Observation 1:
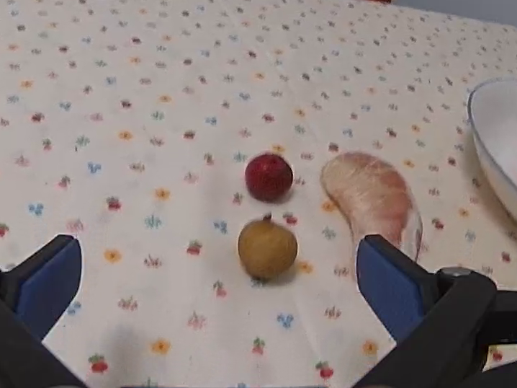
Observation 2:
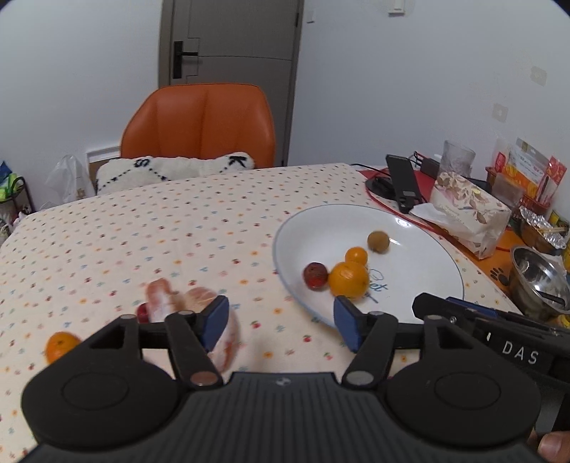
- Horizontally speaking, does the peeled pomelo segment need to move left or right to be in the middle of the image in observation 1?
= left
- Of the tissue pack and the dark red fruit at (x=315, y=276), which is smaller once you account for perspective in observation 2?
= dark red fruit
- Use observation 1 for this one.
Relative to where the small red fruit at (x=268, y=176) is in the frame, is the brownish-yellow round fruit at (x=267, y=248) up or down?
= down
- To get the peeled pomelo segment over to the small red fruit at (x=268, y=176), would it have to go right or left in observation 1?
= left
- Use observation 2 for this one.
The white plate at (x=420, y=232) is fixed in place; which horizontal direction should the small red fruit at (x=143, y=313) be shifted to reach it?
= right
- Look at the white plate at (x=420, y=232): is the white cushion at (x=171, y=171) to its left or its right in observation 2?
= left
